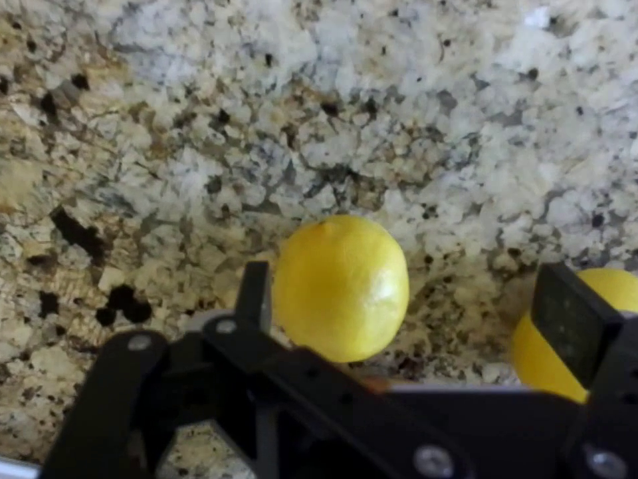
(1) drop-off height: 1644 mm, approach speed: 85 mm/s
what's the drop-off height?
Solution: 1644 mm
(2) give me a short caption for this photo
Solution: black gripper near two yellow fruits
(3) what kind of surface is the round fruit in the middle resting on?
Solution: a speckled stone countertop
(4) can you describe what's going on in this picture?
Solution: a black gripper reaches in from the bottom of the view over a speckled stone surface. one round yellow fruit sits near the middle, and another is partly hidden behind the gripper on the right.
(5) Estimate the real-world distance between pixel (426, 62) and the lemon @ (341, 289). No need to be exact.
Solution: 10 cm.
(6) What distance separates pixel (426, 62) from the camera? No need to be exact.
Solution: 21 cm.
(7) Camera-to-lemon @ (341, 289) range? No need to be exact.
Solution: 18 cm.
